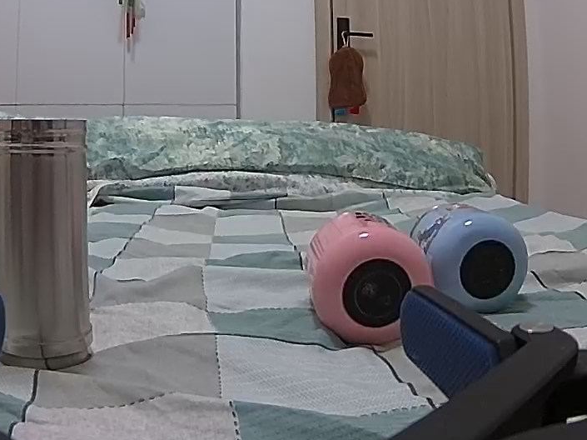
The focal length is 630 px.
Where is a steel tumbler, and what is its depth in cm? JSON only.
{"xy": [38, 158], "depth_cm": 33.5}
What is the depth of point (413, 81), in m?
2.327
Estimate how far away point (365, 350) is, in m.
0.359
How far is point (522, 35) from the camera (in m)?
2.336
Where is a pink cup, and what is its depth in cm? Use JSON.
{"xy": [362, 264], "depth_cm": 37.3}
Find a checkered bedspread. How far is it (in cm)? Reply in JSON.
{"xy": [214, 362], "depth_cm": 33.2}
